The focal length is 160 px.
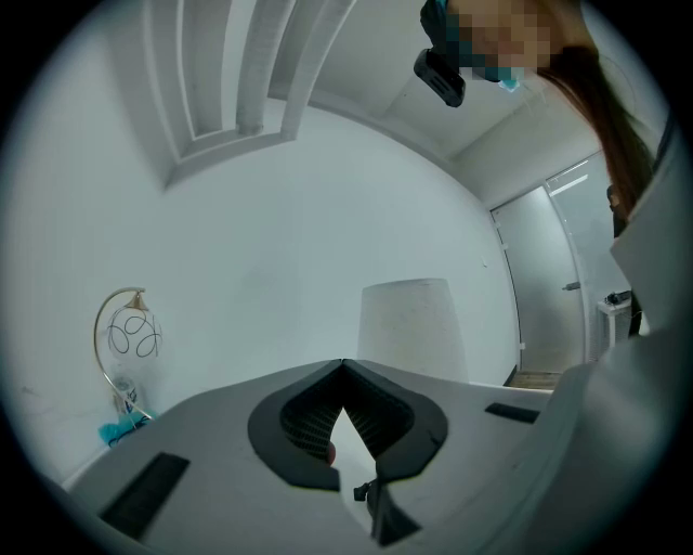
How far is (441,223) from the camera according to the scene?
1.076m

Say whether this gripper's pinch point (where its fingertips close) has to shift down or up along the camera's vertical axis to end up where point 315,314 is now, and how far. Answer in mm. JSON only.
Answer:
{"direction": "down", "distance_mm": 72}

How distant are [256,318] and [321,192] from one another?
57.8 cm

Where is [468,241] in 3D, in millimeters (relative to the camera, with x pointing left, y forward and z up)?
(-1065, 1244, 332)

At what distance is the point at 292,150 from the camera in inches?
26.43

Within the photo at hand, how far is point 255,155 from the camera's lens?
579 mm

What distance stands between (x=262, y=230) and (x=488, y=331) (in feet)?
5.676

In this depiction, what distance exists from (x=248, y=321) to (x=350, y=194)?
2.291 ft

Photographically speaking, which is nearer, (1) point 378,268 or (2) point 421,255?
(1) point 378,268

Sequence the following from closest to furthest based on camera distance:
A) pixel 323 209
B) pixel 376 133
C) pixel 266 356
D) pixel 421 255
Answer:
pixel 266 356, pixel 323 209, pixel 421 255, pixel 376 133

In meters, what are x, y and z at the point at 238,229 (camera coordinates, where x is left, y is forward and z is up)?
(0.382, 0.497, 0.172)

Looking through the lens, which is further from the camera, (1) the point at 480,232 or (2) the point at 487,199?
(2) the point at 487,199

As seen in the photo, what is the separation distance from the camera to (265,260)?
20.36 inches

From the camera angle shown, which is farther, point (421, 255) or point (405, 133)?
point (405, 133)

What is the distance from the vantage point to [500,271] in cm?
155.7

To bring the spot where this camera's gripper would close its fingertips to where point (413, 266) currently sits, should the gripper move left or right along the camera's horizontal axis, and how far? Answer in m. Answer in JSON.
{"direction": "right", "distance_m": 0.332}

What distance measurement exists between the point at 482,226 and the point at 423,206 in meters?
1.216

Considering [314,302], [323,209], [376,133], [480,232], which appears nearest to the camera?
[314,302]

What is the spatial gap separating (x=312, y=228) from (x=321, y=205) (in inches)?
4.93

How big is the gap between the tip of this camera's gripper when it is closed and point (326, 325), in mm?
471

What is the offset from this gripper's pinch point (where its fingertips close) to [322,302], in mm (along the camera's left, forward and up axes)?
(101, 461, -33)

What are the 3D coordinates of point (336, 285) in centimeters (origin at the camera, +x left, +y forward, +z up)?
(4.5, 61.0, -2.7)

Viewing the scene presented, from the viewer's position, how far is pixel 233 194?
0.509m

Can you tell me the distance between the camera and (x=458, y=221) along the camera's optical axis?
48.94 inches

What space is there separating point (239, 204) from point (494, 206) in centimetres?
303.8

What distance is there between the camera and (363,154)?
2.923ft

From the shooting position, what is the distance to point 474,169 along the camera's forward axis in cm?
203.0
